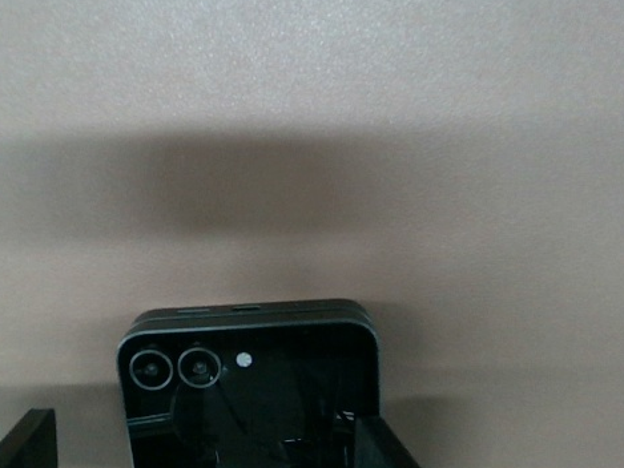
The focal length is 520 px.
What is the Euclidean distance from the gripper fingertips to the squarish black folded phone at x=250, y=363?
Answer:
The squarish black folded phone at x=250, y=363 is 4.1 cm away.
